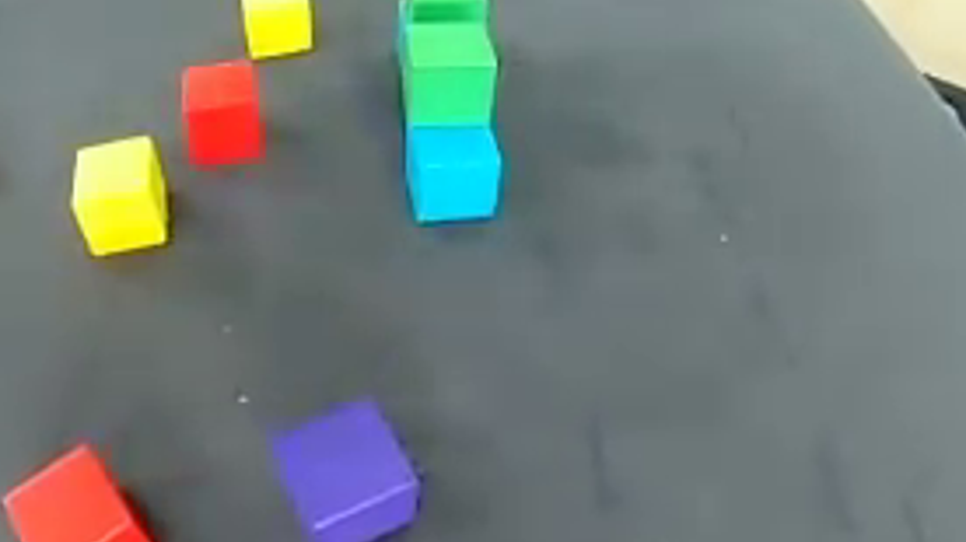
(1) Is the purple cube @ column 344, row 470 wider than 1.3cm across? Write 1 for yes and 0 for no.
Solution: 1
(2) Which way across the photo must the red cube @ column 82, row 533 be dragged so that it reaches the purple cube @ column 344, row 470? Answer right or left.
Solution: right
